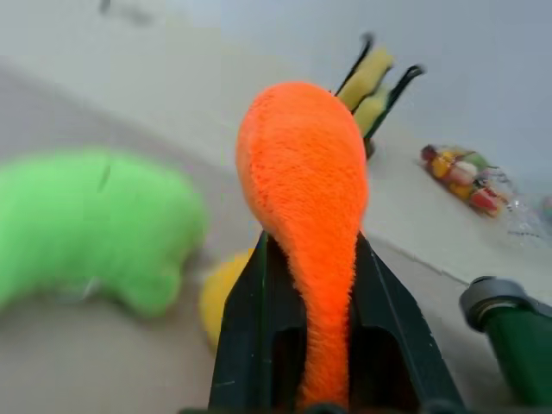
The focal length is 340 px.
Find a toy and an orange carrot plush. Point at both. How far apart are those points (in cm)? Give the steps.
Toy: at (461, 168), depth ≈ 48.0 cm
Orange carrot plush: at (299, 151), depth ≈ 7.4 cm
Gap across the image ≈ 26.1 cm
Depth gap = 48.0 - 7.4 = 40.6 cm
Distance = sqrt(gap across the image^2 + depth gap^2) = sqrt(26.1^2 + 40.6^2) = 48.3 cm
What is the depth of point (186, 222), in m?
0.170
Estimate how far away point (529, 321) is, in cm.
19.3
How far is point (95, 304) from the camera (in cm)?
15.3
